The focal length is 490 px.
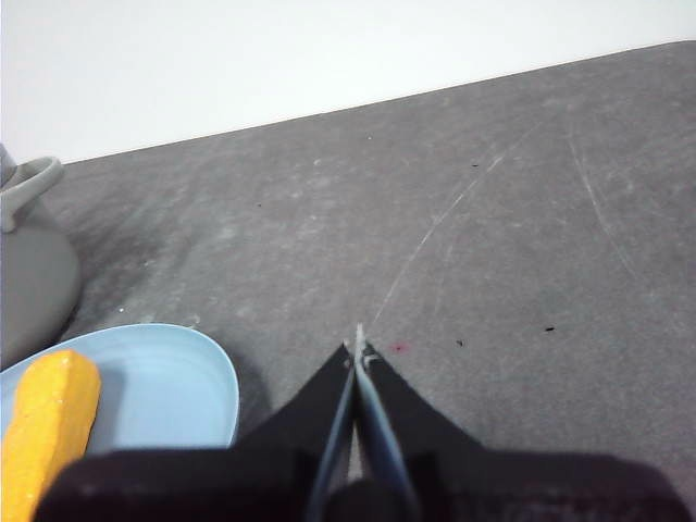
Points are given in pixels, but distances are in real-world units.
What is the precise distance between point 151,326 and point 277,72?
19.80 inches

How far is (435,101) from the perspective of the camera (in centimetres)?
68.2

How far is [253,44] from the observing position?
69.5cm

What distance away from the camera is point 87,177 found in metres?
0.703

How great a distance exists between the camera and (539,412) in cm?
24.2

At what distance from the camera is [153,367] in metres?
0.321

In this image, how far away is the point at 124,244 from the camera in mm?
497

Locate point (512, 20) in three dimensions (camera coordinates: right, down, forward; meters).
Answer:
(0.213, -0.328, 0.675)

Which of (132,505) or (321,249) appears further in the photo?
(321,249)

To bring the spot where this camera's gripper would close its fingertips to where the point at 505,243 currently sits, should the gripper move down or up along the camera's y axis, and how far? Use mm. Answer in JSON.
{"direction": "up", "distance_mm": 38}

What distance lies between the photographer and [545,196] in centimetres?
41.0

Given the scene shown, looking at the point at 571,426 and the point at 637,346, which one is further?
the point at 637,346

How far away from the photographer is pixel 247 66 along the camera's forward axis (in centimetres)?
71.2

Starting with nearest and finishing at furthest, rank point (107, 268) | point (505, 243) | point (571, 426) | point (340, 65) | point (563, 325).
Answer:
point (571, 426) < point (563, 325) < point (505, 243) < point (107, 268) < point (340, 65)

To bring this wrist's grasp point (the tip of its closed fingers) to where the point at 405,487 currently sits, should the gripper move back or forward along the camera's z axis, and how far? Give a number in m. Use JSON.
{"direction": "back", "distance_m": 0.059}

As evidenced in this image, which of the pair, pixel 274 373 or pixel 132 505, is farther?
pixel 274 373

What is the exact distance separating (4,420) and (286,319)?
0.180 metres

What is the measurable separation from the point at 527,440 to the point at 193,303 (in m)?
0.262

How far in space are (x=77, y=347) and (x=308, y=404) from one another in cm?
29.4

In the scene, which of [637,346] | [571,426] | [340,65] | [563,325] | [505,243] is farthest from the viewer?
[340,65]

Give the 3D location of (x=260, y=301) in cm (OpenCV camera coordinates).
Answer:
(-7.2, 3.2, 36.7)

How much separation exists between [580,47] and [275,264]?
0.565m

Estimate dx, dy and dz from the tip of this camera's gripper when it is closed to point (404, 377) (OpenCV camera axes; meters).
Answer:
(0.027, 0.041, 0.144)

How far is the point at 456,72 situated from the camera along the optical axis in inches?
28.12

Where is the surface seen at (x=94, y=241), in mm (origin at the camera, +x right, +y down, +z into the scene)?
(-274, -18, 514)

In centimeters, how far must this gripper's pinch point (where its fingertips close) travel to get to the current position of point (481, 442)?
13.2

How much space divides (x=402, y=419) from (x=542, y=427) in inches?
6.87
